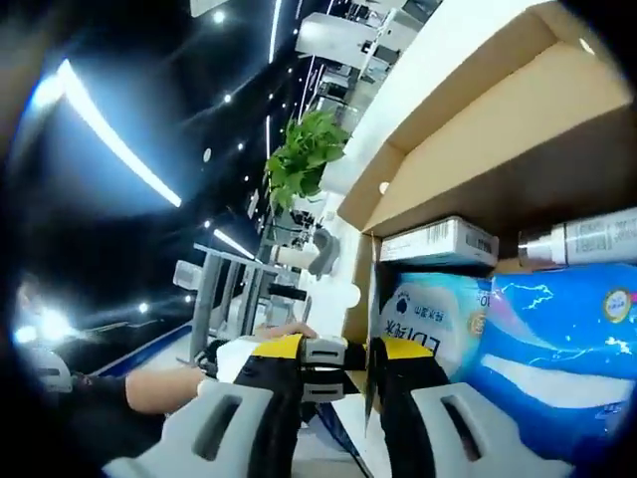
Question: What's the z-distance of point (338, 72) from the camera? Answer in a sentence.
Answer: The z-distance from the camera to point (338, 72) is 4218 millimeters.

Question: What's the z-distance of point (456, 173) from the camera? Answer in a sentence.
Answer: The z-distance from the camera to point (456, 173) is 130 millimeters.

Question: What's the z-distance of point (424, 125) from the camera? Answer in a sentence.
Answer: The z-distance from the camera to point (424, 125) is 231 millimeters.

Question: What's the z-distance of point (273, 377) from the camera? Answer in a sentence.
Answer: The z-distance from the camera to point (273, 377) is 67 millimeters.

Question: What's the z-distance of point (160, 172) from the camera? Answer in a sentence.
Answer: The z-distance from the camera to point (160, 172) is 1765 millimeters.

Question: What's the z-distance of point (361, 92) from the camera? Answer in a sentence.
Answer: The z-distance from the camera to point (361, 92) is 4049 millimeters.

